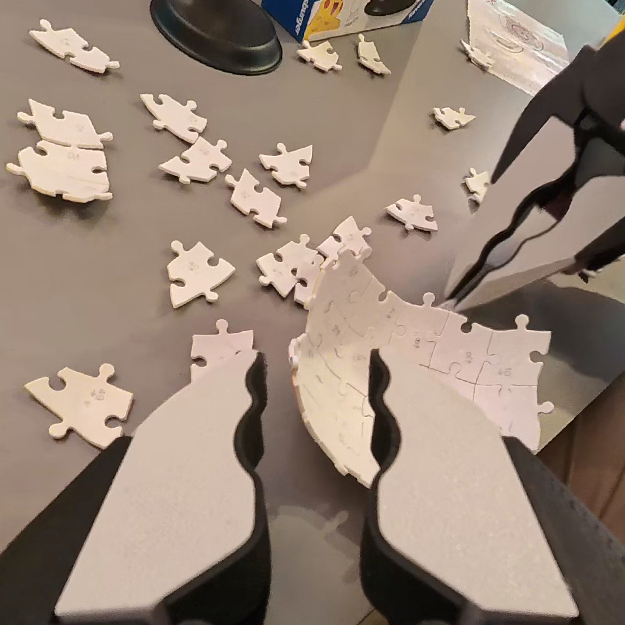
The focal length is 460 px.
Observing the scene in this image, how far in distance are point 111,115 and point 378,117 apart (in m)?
0.196

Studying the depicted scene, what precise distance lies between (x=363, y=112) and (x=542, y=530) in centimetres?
35.4

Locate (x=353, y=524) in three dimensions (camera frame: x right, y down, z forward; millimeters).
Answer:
(18, 92, 181)

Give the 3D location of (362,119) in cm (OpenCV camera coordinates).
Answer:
(3.8, -13.6, 36.8)

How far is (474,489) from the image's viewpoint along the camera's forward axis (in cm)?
7.6

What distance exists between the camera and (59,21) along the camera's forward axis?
0.305m

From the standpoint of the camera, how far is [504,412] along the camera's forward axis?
0.689 ft

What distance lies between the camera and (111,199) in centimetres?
23.9

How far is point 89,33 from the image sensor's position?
0.308 metres

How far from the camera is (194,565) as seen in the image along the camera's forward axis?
0.204ft

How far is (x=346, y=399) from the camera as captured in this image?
0.207 meters

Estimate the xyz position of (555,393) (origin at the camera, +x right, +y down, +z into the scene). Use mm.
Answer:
(149, 52, 271)

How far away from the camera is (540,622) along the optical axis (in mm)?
54

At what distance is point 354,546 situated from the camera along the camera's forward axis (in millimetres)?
175
